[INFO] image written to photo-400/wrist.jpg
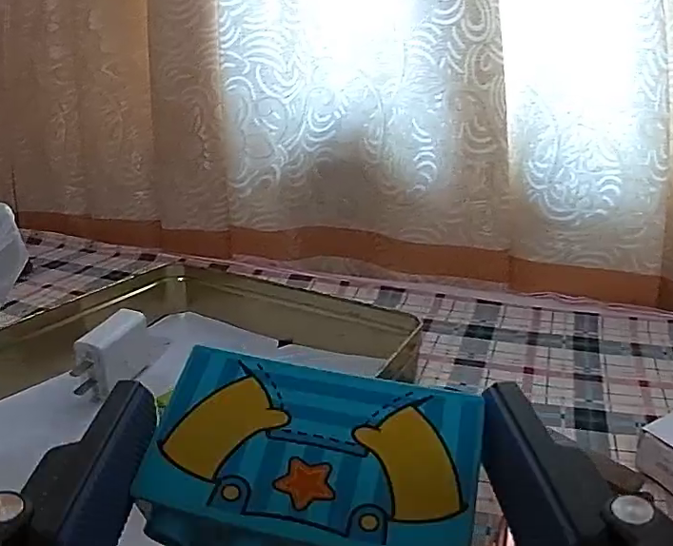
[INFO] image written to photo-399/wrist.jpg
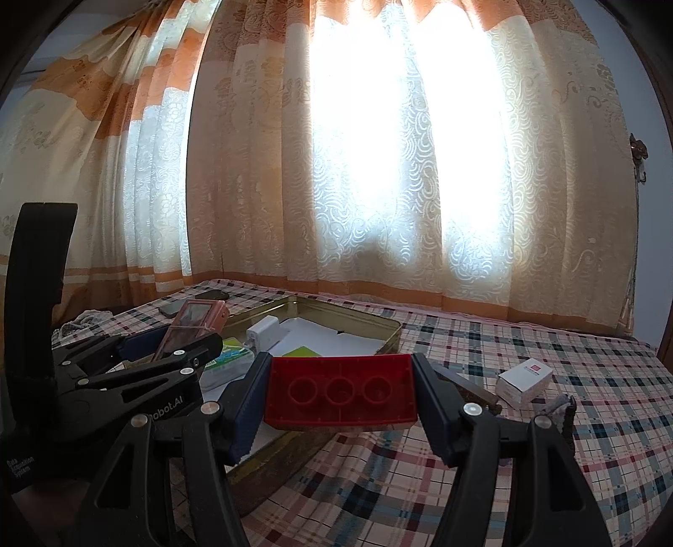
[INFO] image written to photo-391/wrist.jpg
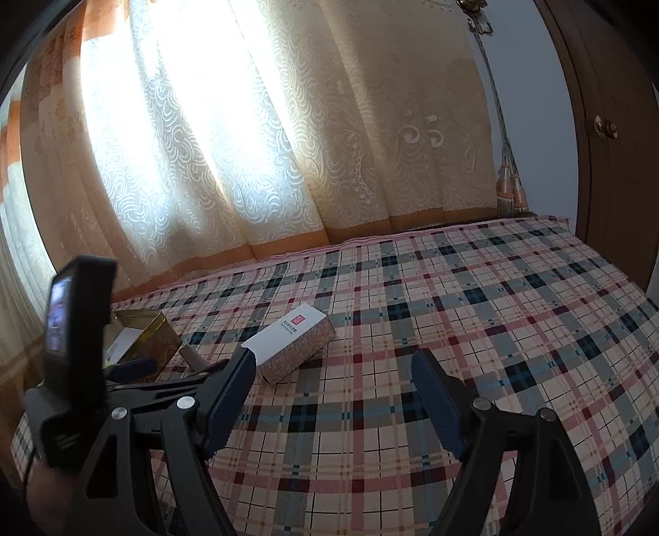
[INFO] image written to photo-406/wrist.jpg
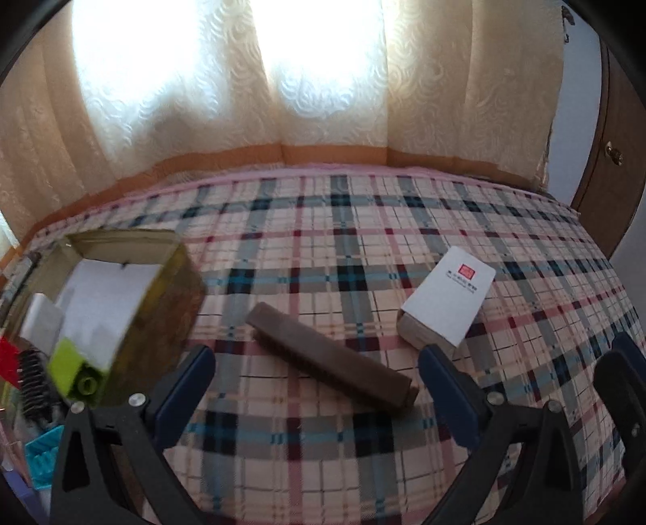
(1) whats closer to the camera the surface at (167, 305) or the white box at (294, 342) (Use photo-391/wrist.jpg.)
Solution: the white box at (294, 342)
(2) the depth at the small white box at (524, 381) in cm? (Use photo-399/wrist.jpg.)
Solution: approximately 22 cm
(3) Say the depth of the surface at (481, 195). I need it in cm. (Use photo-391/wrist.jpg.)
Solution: approximately 37 cm
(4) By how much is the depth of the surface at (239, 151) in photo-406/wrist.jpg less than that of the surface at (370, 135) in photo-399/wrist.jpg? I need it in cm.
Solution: 15 cm
